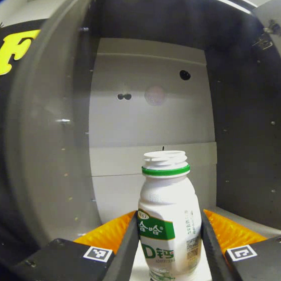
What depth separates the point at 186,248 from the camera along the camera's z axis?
0.106 m

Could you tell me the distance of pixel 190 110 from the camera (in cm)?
32.8

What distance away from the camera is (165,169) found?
0.118 meters

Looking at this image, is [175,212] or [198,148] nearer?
[175,212]

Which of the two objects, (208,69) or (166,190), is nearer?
(166,190)

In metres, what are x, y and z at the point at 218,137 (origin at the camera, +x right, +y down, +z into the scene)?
(0.176, -0.006, 0.328)

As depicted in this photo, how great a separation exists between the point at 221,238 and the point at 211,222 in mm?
29

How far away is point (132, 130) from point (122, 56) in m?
0.193

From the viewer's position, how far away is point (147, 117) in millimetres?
310

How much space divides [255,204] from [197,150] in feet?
0.585

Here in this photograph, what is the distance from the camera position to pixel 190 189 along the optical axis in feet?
0.397

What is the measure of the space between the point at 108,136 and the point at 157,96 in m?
0.135

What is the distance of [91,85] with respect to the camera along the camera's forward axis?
0.299 m

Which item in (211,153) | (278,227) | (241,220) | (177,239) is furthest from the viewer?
(211,153)

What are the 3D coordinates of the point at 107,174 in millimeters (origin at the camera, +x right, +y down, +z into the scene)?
(-64, 72, 291)

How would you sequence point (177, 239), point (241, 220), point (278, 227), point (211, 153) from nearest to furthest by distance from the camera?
point (177, 239), point (278, 227), point (241, 220), point (211, 153)

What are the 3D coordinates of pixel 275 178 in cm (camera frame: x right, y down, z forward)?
(20.6, 7.1, 17.5)

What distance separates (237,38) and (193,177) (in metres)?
0.355

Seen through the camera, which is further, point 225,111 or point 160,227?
point 225,111

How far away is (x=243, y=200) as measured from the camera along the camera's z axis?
0.248 meters

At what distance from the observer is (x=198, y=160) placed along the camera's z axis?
0.327m

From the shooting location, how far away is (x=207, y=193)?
33.4cm

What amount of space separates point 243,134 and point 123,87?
0.258m
